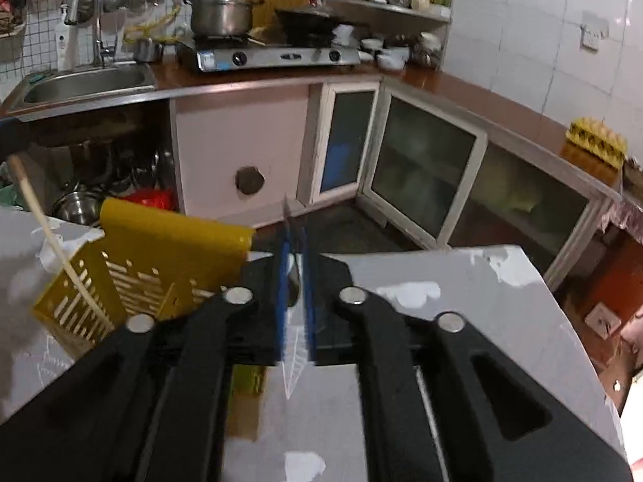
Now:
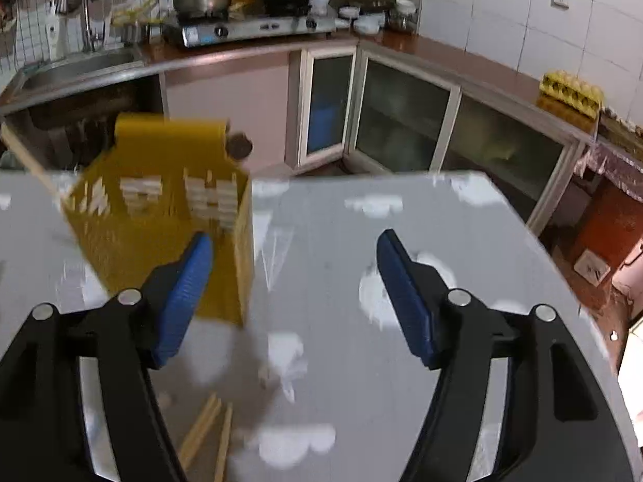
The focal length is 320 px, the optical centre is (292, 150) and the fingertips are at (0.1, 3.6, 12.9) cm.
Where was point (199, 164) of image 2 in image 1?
[213, 278]
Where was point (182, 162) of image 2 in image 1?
[190, 272]
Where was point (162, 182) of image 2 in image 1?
[161, 280]
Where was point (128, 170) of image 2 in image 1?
[121, 265]
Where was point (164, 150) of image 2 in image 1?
[167, 255]
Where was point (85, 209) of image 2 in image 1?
[63, 311]
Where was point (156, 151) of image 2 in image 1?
[157, 254]
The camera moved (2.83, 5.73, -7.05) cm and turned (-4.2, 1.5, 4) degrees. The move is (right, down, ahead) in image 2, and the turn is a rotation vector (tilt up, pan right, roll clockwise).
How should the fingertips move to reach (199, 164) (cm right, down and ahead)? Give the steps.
In image 1: (213, 278)
Lens distortion: too large to triangulate
Estimated depth ≈ 26.6 cm
Right of the camera ≈ -8.0 cm
Down from the camera ≈ 1.1 cm
From the fingertips = (right, down, depth) - fingertips = (-8.0, 1.1, 26.6) - (0.1, 3.6, 12.9) = (-8.1, -2.5, 13.7) cm
Between the fingers? no
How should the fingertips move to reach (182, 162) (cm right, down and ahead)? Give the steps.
In image 1: (190, 272)
Lens distortion: too large to triangulate
Estimated depth ≈ 26.6 cm
Right of the camera ≈ -9.6 cm
Down from the camera ≈ 1.0 cm
From the fingertips = (right, down, depth) - fingertips = (-9.6, 1.0, 26.6) - (0.1, 3.6, 12.9) = (-9.7, -2.6, 13.7) cm
Between the fingers? no
